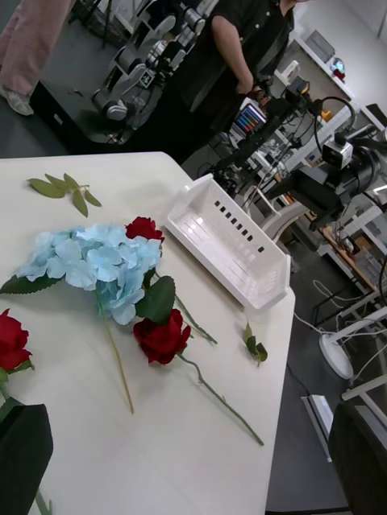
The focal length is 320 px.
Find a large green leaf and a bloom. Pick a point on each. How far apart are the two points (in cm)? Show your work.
Large green leaf: at (159, 301), depth ≈ 49.6 cm
Bloom: at (161, 344), depth ≈ 48.4 cm
Gap in the image plane ≈ 6.4 cm
Depth gap = 49.6 - 48.4 = 1.2 cm
Straight-line distance = sqrt(gap in the image plane^2 + depth gap^2) = sqrt(6.4^2 + 1.2^2) = 6.5 cm
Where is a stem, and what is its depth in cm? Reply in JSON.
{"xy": [223, 401], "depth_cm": 56.3}
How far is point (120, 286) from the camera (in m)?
0.48
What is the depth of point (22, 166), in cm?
59.5
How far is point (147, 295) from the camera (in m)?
0.50
